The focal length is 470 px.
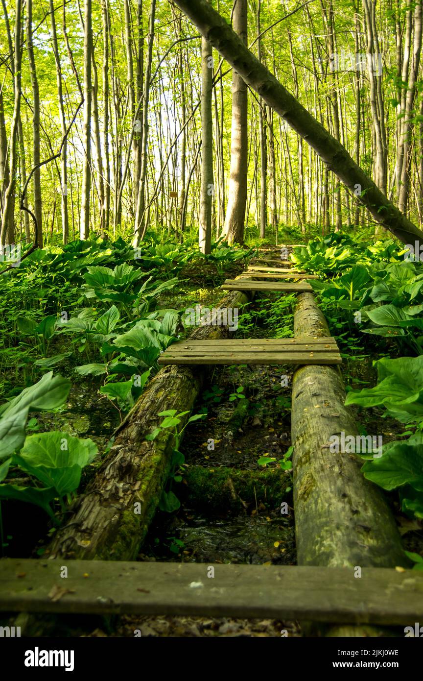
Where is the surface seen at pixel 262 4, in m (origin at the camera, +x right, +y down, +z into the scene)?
(1.33, -8.75, 12.14)

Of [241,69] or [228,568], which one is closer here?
[228,568]

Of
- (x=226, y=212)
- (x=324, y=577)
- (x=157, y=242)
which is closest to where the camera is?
(x=324, y=577)

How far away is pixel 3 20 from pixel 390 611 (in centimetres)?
1476

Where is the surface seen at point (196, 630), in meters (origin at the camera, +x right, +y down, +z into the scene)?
(-0.04, 0.80, 1.28)

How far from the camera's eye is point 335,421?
6.92 ft

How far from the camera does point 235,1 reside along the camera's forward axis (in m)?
6.75

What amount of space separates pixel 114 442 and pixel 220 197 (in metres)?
13.9

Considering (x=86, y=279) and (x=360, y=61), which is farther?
(x=360, y=61)

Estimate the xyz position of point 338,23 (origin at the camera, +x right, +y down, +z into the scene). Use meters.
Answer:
(3.36, -8.42, 12.38)

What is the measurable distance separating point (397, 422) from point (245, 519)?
1177mm

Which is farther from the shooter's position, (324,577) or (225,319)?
(225,319)

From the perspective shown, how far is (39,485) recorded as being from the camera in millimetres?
1906

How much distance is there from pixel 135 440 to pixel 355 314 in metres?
2.34

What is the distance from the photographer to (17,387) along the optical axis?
323cm

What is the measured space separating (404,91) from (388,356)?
6.63 m

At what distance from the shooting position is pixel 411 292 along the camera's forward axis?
3.22 meters

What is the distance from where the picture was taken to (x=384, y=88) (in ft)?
43.5

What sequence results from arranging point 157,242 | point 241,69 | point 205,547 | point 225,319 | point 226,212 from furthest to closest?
point 226,212
point 157,242
point 225,319
point 241,69
point 205,547

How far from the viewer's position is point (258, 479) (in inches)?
83.3

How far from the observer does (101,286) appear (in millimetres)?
4484

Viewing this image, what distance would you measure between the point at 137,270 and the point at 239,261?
3364mm

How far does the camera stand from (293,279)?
6.29 metres
